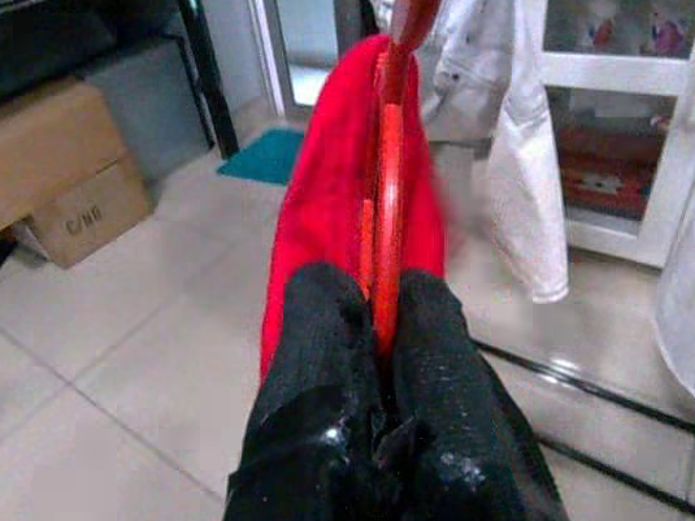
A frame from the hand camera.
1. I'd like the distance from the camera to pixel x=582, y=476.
84.9 cm
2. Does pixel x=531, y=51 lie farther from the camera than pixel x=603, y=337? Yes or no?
No
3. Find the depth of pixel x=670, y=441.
87.6 cm
